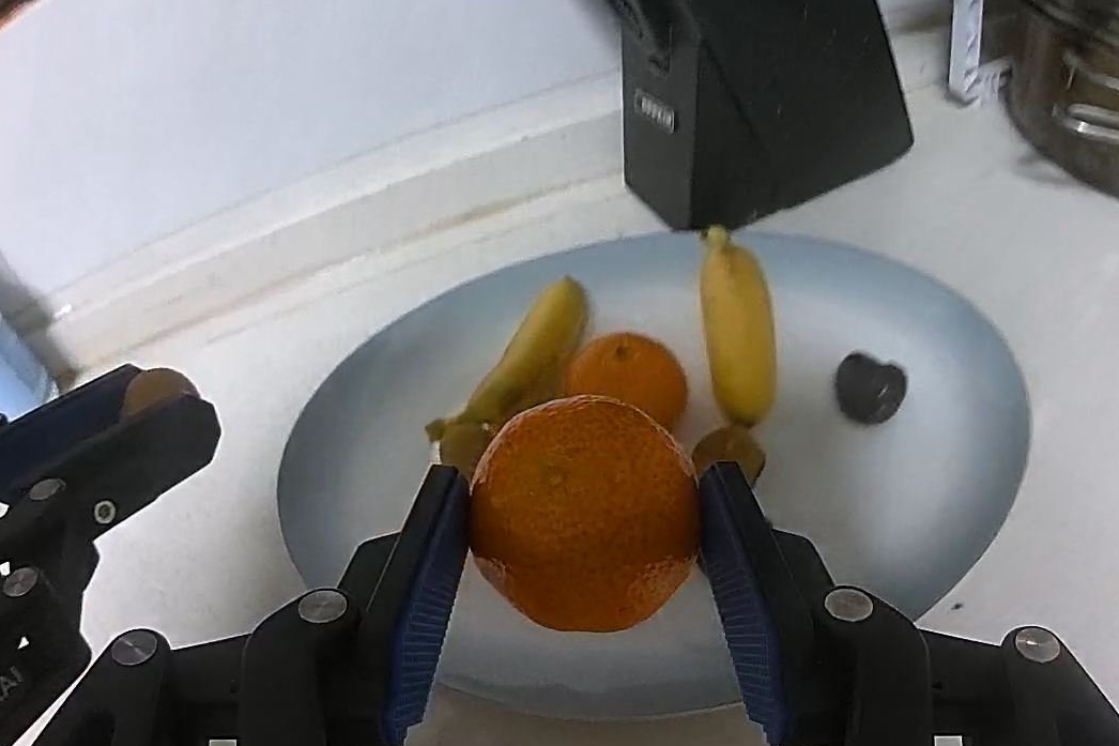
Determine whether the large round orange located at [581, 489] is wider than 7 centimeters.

No

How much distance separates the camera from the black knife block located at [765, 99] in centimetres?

Looks like 31.4 centimeters.

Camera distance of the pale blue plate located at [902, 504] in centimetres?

Estimated at 21.6 centimeters.

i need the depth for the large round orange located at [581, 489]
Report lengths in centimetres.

The depth is 10.8 centimeters.

